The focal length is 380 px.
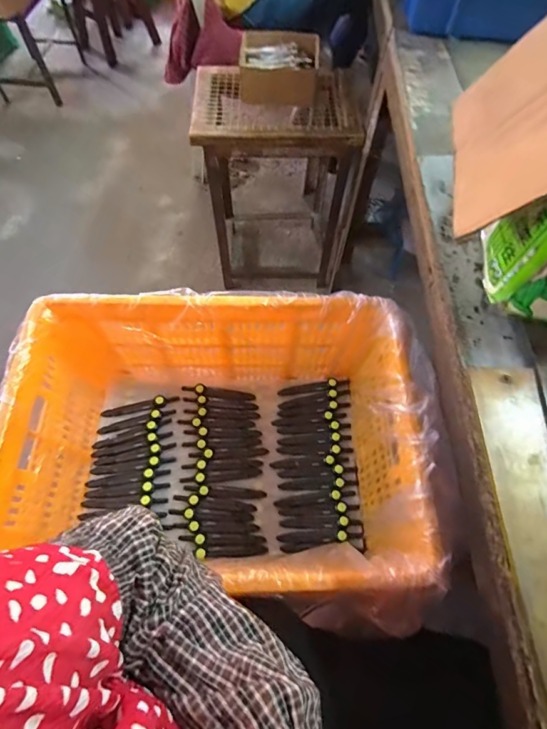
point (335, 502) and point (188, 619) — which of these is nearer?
point (188, 619)

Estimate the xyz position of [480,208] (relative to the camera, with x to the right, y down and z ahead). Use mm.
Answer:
(159, -120, 291)

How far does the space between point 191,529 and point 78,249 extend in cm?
90.7

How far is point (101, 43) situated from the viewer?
180.3cm

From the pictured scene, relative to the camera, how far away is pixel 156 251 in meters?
1.236

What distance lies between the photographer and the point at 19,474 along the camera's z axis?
17.79 inches

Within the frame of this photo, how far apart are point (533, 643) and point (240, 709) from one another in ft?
0.606

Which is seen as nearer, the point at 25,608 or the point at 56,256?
the point at 25,608

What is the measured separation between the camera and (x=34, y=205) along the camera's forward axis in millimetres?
1359

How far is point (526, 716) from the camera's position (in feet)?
0.777

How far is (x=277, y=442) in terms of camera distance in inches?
25.88

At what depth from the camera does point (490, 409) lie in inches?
12.04

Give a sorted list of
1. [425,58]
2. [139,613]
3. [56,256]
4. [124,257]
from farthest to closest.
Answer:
[124,257] → [56,256] → [425,58] → [139,613]

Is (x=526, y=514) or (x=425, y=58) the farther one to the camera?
(x=425, y=58)

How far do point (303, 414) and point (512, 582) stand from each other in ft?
1.446

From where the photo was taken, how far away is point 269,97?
78.5 centimetres

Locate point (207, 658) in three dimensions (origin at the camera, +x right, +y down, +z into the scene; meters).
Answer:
(-0.042, 0.187, 0.241)

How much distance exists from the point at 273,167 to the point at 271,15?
0.512m

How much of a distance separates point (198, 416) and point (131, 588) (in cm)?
41.0

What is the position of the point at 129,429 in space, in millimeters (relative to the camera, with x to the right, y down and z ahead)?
(-249, 112, 653)

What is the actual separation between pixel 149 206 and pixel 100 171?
225 millimetres

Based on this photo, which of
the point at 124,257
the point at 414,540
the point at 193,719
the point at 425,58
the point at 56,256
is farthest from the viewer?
the point at 124,257

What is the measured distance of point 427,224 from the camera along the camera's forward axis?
41.3 centimetres
